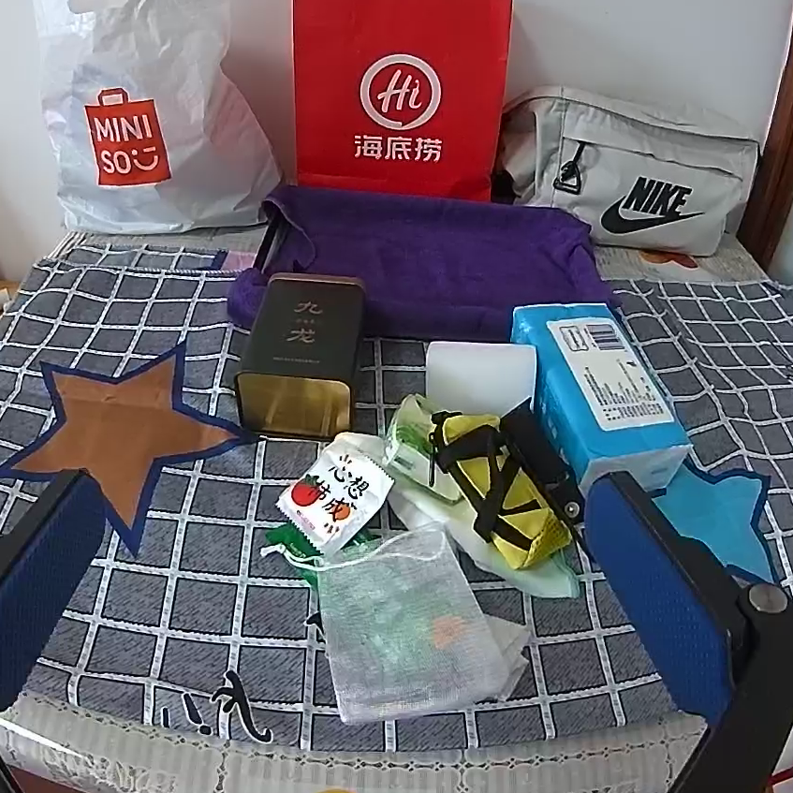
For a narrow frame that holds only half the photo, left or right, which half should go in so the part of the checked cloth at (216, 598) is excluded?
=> right
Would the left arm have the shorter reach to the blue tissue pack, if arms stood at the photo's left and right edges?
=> no
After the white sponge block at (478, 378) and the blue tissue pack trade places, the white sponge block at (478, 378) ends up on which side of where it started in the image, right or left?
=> right
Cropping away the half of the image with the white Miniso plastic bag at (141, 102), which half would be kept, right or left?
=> right
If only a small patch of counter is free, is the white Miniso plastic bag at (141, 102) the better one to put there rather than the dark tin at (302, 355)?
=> no
